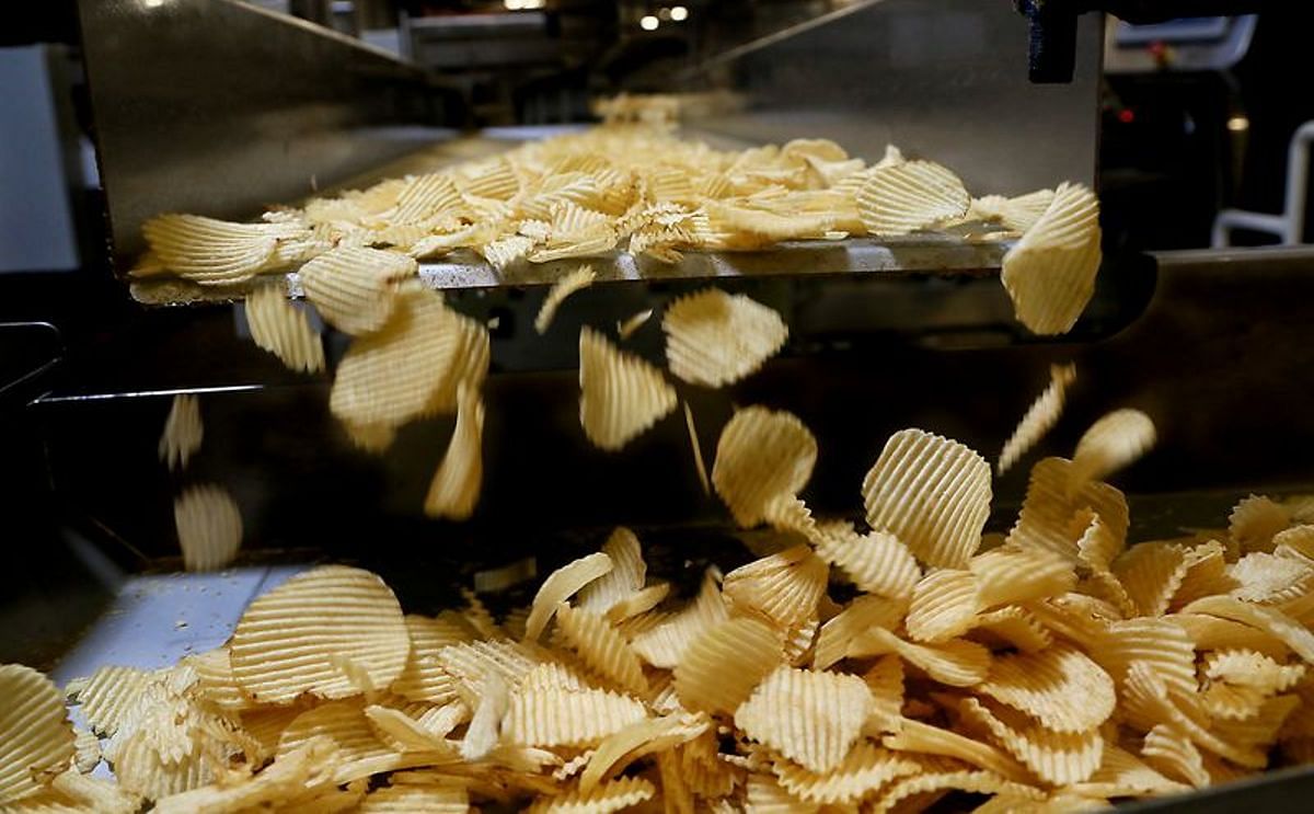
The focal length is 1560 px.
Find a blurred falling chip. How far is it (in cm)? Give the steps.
Pixel: (208, 526)
Endpoints: (203, 484), (211, 570)
Span in pixels = √((211 − 203)² + (570 − 484)²) = 86 px
Physical span ≈ 3.7 cm
Distance = focal length × physical span ÷ span in pixels = 1560 × 3.7 ÷ 86 = 67.1 cm
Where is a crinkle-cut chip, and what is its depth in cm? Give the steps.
Pixel: (318, 635)
Endpoints: (232, 661), (401, 611)
Span in pixels = √((401 − 232)² + (661 − 611)²) = 176 px
Physical span ≈ 6.0 cm
Distance = focal length × physical span ÷ span in pixels = 1560 × 6.0 ÷ 176 = 53.2 cm
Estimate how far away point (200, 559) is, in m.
0.673
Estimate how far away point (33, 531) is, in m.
0.659
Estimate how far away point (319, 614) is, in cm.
53.8
